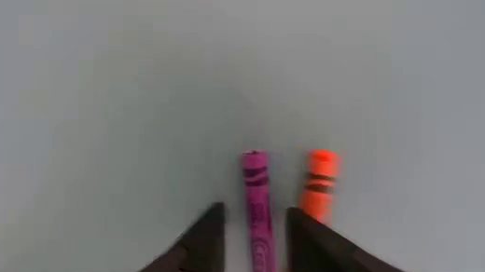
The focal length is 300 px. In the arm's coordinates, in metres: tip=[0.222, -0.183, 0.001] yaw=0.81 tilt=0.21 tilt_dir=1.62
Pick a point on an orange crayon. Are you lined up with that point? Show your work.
Orange crayon: at (320, 187)
Where the gripper would land: (260, 221)
Offset right in the image ≈ 0.019 m
Offset up in the image ≈ 0.014 m
Image right, in the arm's axes = (cos(yaw), sin(yaw)) = (cos(0.81), sin(0.81)) = (0.689, 0.724)
Image up, in the arm's axes = (-sin(yaw), cos(yaw)) = (-0.724, 0.689)
Move = offset right × image right + offset up × image up = 0.019 × (0.689, 0.724) + 0.014 × (-0.724, 0.689) = (0.003, 0.023) m
Target = tip + move = (0.222, -0.183) + (0.003, 0.023) = (0.225, -0.160) m
Length of the move = √(0.003² + 0.023²) = 0.023 m
Lined up (within 0.02 m)? 0.023 ≥ 0.02, so no
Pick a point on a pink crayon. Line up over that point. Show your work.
Pink crayon: at (256, 210)
Where the gripper would land: (260, 221)
Offset right in the image ≈ -0.003 m
Offset up in the image ≈ 0.007 m
Image right, in the arm's axes = (cos(yaw), sin(yaw)) = (cos(0.81), sin(0.81)) = (0.689, 0.724)
Image up, in the arm's axes = (-sin(yaw), cos(yaw)) = (-0.724, 0.689)
Move = offset right × image right + offset up × image up = -0.003 × (0.689, 0.724) + 0.007 × (-0.724, 0.689) = (-0.007, 0.003) m
Target = tip + move = (0.222, -0.183) + (-0.007, 0.003) = (0.215, -0.180) m
Length of the move = √((-0.007)² + 0.003²) = 0.008 m
Already lined up (within 0.02 m)? 0.008 < 0.02, so yes
